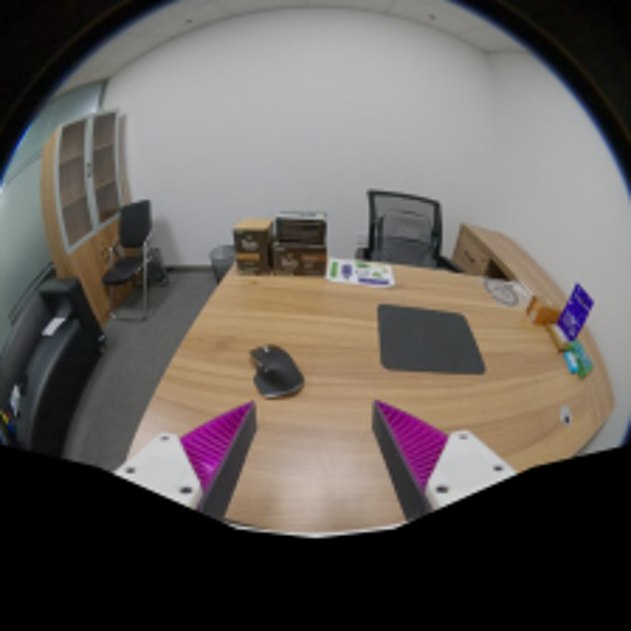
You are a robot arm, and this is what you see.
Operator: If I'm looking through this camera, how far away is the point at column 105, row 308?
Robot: About 1.52 meters
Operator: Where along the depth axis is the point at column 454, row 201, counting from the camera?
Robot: About 1.57 meters
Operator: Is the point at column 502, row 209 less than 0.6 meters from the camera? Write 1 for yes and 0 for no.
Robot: 0
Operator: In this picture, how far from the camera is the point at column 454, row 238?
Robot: About 1.75 meters
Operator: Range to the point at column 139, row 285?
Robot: About 1.96 meters
